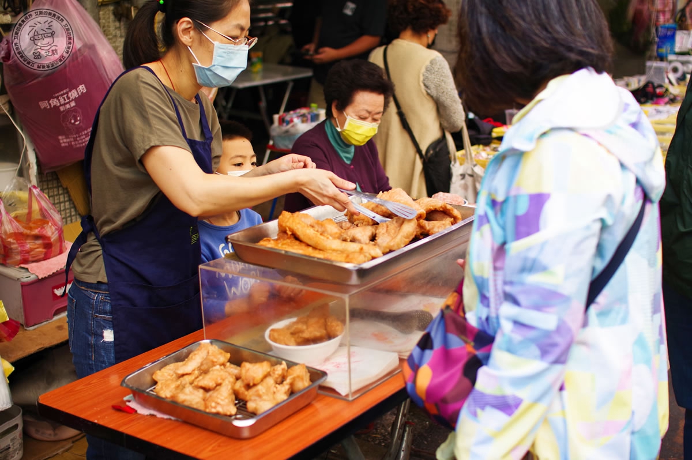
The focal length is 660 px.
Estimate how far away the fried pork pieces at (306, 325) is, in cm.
197.2
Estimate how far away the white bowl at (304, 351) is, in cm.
197.0
